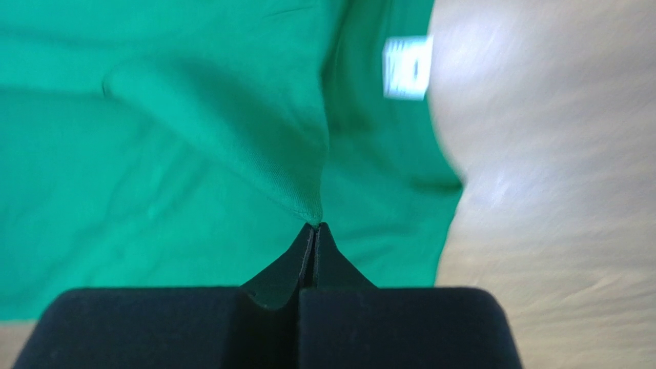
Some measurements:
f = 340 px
Judging from the image, how far is the white neck tag @ (406,67) from point (543,152) in cm? Format: JSON
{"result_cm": 10.8}
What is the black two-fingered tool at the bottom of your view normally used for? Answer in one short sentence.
It is used for gripping and picking up objects.
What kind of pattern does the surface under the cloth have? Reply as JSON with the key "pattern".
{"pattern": "wood grain"}
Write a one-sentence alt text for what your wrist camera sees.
A black gripper pinches a fold of green fabric lying on a wooden surface.
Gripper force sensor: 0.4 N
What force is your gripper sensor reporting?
0.4 N
